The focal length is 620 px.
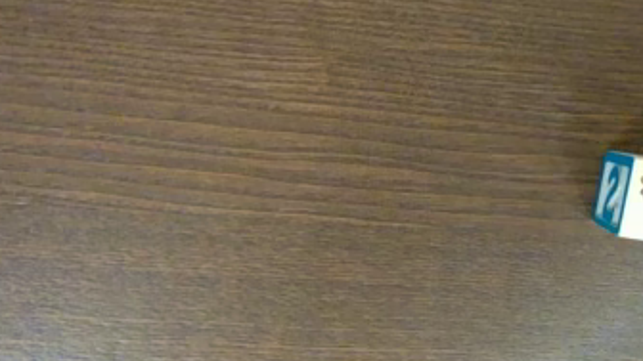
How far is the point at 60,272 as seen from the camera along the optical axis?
0.260 meters

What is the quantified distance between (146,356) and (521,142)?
0.173 m

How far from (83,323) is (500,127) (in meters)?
0.182

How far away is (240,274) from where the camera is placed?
25.4 cm

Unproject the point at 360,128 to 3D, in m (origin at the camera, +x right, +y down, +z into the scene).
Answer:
(0.016, -0.020, 0.243)

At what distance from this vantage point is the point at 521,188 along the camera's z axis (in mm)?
241

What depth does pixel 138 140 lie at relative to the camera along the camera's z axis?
25.1 cm

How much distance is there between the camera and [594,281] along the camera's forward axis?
243mm

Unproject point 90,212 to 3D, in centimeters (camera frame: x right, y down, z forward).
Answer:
(-8.6, 1.3, 25.6)

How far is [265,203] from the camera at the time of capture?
250 mm

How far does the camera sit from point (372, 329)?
25.3 centimetres

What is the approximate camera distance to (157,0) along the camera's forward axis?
244 millimetres

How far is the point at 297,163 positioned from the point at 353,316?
0.216 ft

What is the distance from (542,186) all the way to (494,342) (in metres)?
0.069

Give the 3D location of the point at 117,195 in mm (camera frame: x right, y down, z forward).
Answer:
(-76, 6, 254)

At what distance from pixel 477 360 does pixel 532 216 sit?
6.5 centimetres

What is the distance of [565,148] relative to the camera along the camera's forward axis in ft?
0.779

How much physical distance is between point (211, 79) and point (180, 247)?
6.6 centimetres
